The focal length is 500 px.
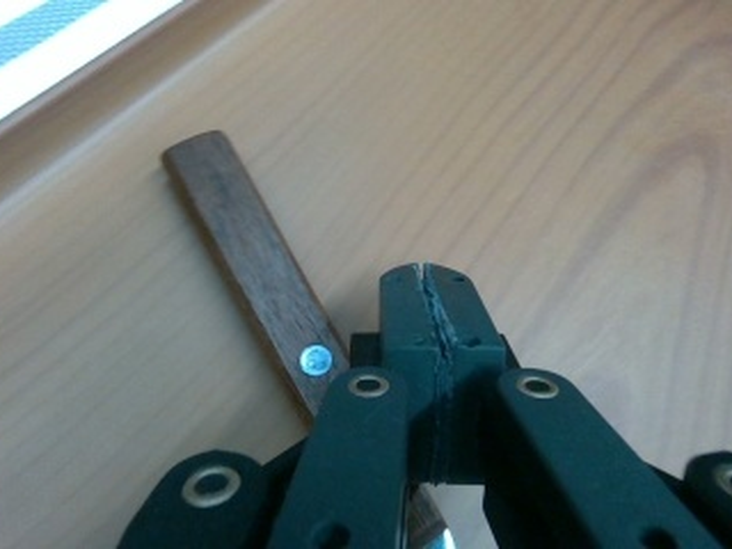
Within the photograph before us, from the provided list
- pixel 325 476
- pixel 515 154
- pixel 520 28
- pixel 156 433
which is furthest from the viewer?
pixel 520 28

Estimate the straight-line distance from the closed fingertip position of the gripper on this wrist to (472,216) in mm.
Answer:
35

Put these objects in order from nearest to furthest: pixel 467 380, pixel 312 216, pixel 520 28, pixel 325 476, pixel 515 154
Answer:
pixel 325 476, pixel 467 380, pixel 312 216, pixel 515 154, pixel 520 28

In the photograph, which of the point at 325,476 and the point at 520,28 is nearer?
the point at 325,476

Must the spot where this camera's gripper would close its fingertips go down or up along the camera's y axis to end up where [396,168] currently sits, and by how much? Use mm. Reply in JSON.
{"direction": "up", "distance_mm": 37}

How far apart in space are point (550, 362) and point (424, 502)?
53mm

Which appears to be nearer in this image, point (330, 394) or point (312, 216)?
point (330, 394)

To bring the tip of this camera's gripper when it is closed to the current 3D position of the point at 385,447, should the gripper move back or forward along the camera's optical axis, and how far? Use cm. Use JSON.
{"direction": "back", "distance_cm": 5.5}

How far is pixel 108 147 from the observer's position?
4.85 inches

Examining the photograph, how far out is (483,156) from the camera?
14.2cm

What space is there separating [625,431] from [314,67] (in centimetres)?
12.8

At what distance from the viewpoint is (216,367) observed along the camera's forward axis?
0.347 feet

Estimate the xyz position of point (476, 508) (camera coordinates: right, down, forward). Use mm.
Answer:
(20, 42, 89)

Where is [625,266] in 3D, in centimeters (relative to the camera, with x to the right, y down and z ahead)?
(7.1, -0.2, 13.4)

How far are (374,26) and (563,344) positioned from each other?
113 millimetres

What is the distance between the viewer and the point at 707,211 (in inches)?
5.84

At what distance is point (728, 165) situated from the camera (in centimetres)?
15.9

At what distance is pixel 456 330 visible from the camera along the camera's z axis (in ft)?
0.262

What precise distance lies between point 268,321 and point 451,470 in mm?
48

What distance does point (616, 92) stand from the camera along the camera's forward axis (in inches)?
6.47

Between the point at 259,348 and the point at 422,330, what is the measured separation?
0.144 feet

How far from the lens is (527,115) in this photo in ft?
0.500

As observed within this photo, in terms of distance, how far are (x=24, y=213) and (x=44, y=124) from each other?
0.83 inches

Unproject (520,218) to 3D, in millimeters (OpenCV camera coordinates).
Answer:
(42, -15, 135)

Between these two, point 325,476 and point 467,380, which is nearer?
point 325,476

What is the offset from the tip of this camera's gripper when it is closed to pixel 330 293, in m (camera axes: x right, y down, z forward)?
(-0.021, -0.003, 0.004)

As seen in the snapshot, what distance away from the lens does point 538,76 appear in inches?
6.34
